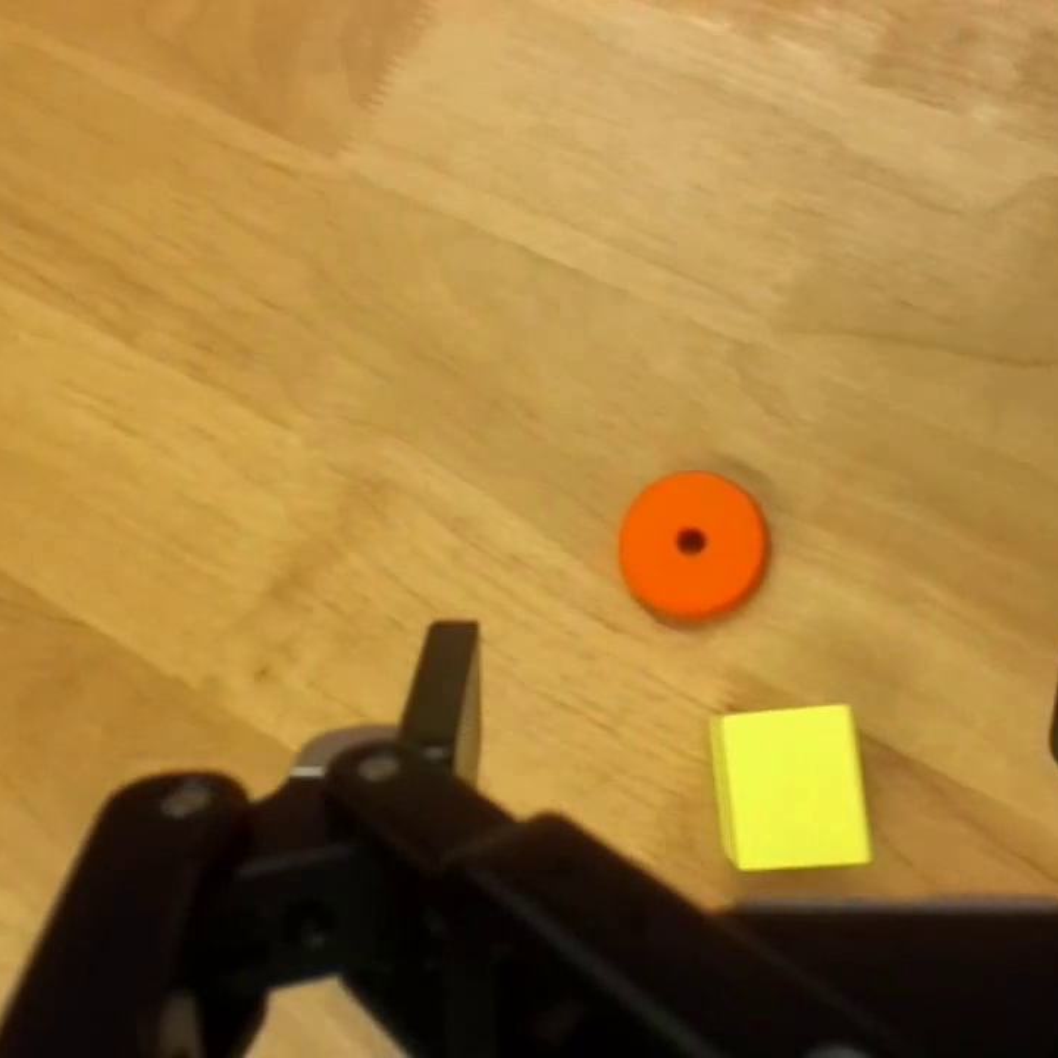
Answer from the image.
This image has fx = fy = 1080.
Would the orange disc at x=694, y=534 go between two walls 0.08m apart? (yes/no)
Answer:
Yes
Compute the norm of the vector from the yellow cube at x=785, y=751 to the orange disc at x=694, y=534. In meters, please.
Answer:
About 0.061m
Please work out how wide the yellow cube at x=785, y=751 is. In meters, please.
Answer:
About 0.031m
